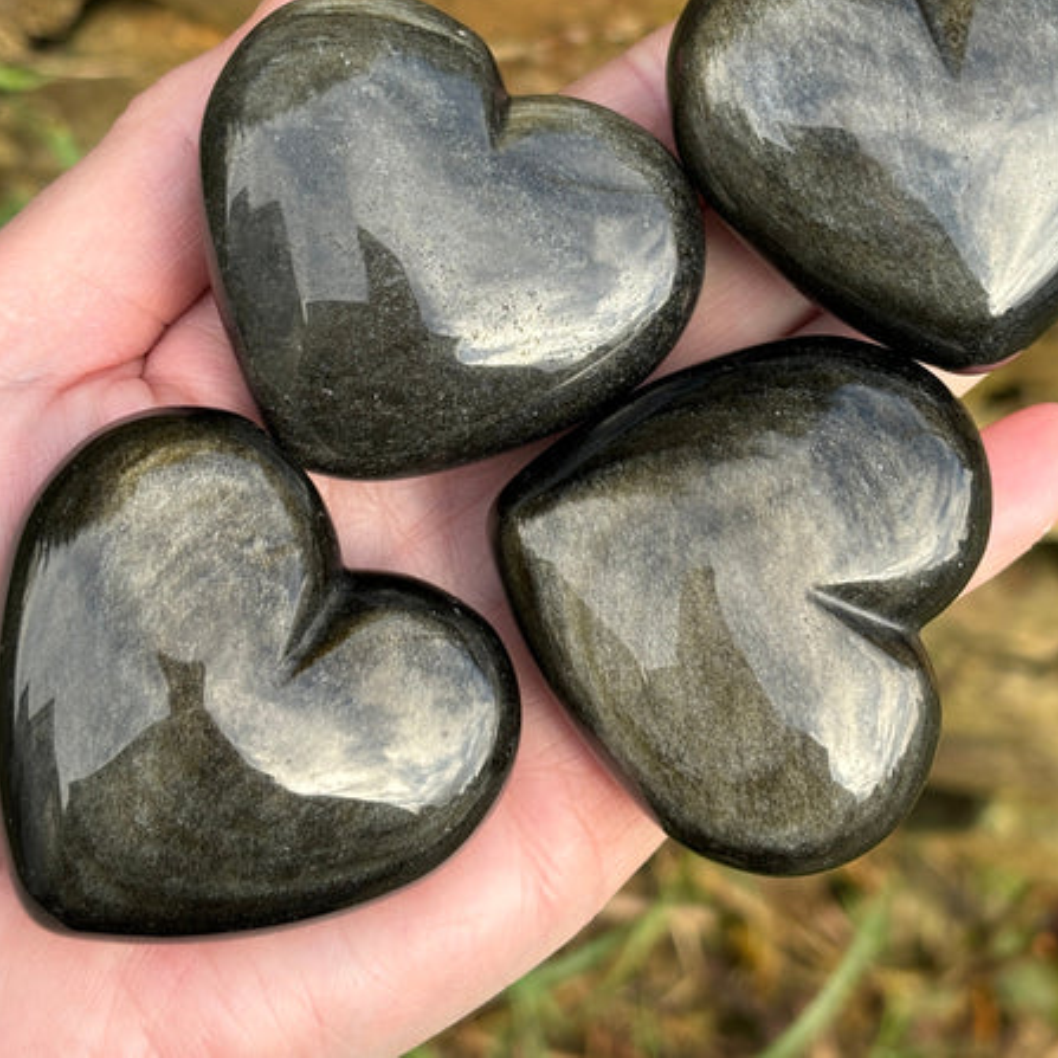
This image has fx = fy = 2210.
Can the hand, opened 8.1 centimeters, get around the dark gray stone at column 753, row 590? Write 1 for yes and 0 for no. 1
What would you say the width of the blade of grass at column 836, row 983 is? I'd say 0.4 centimeters.
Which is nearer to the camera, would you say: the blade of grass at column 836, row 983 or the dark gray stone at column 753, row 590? The dark gray stone, I think.
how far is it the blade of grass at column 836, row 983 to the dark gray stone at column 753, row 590 Approximately 12.2 centimeters.
